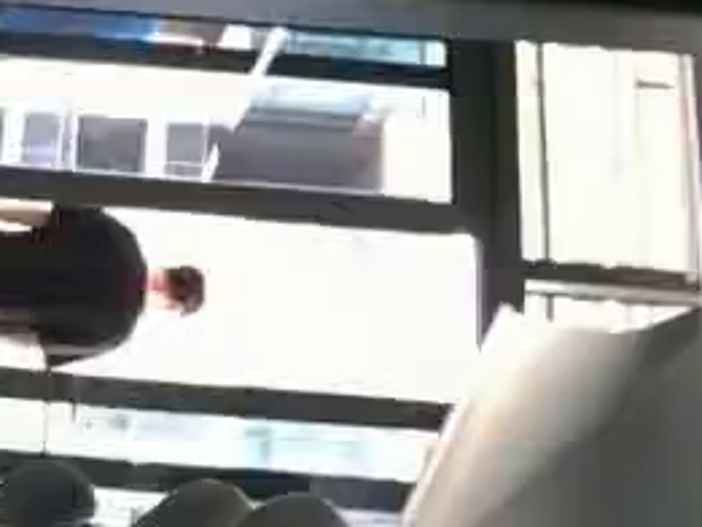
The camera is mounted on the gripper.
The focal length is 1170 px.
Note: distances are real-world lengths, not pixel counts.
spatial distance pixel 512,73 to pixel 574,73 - 0.16 meters
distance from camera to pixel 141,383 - 3.18 meters
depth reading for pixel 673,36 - 0.57 meters
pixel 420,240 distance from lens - 3.37 meters
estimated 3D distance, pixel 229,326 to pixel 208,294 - 0.11 meters
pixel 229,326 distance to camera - 3.23 meters
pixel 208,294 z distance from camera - 3.24 meters
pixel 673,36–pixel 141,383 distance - 2.74 meters
